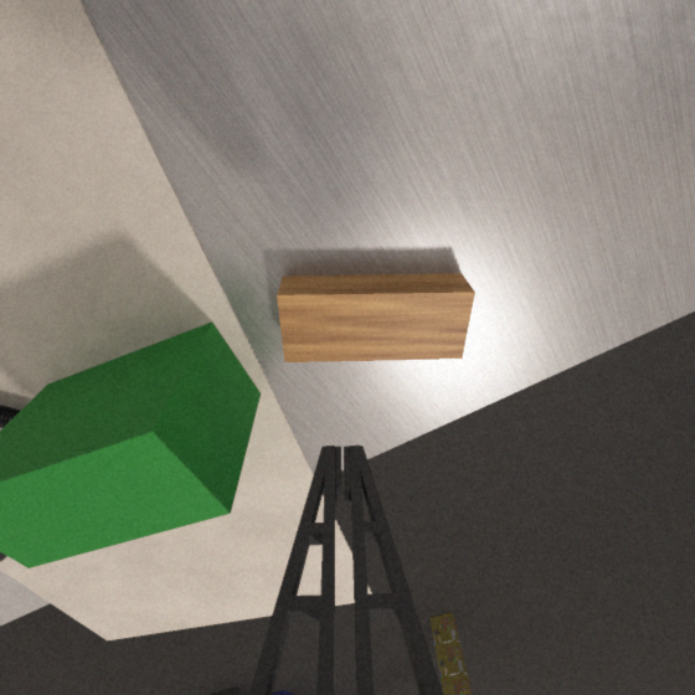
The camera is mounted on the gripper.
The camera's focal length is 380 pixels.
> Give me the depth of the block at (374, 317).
about 17.1 centimeters
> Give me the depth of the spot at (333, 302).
about 16.6 centimeters
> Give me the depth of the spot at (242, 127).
about 14.8 centimeters
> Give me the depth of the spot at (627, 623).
about 185.1 centimeters
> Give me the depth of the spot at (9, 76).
about 13.6 centimeters
